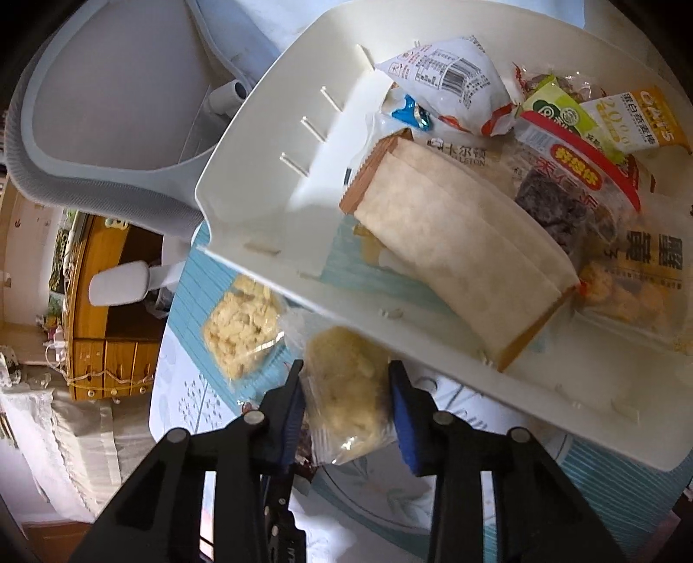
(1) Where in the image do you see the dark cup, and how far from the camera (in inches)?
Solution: This image doesn't seem to have a dark cup in it.
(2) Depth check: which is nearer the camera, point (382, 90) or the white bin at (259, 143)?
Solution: the white bin at (259, 143)
